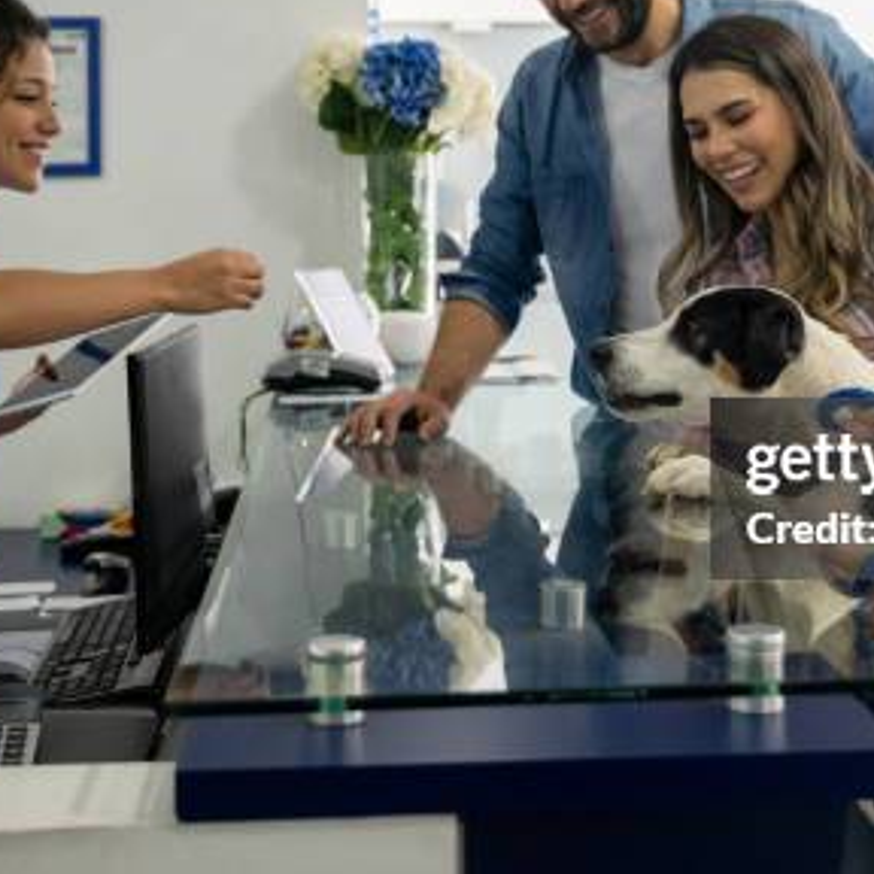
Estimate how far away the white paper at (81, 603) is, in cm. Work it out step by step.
Edge pixels: (41, 605), (123, 600)
Physical span ≈ 12.1 cm
Span in pixels = √((123 - 41)² + (605 - 600)²) = 82 px
Focal length ≈ 1620 px
Distance = focal length × physical span / span in pixels = 1620 × 12.1 / 82 = 239.0 cm
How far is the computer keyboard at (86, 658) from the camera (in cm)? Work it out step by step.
Edge pixels: (126, 595), (65, 706)
Physical span ≈ 14.8 cm
Span in pixels = √((126 - 65)² + (706 - 595)²) = 127 px
Distance = focal length × physical span / span in pixels = 1620 × 14.8 / 127 = 188.8 cm
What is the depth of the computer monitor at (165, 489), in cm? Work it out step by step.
Edge pixels: (162, 336), (171, 639)
Physical span ≈ 32.8 cm
Span in pixels = √((171 - 162)² + (639 - 336)²) = 303 px
Distance = focal length × physical span / span in pixels = 1620 × 32.8 / 303 = 175.4 cm
